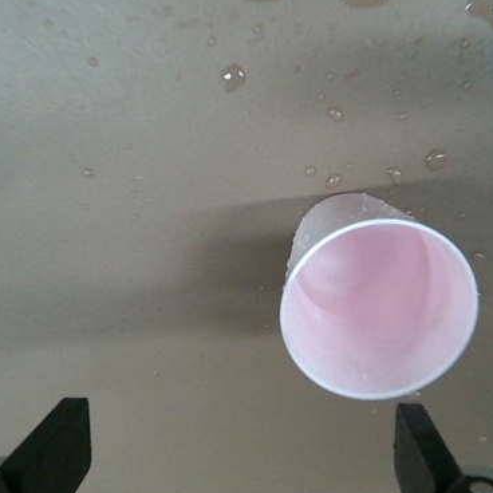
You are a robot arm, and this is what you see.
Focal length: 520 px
The pink cup sideways from the fingers: how far (inches)?
2.6 inches right
My hand camera: how far up or down to the pink cup from my aim (inches)?
0.9 inches up
How much further along its pointing direction must the tool tip go to reach the level of the pink cup (inches)?
4.4 inches
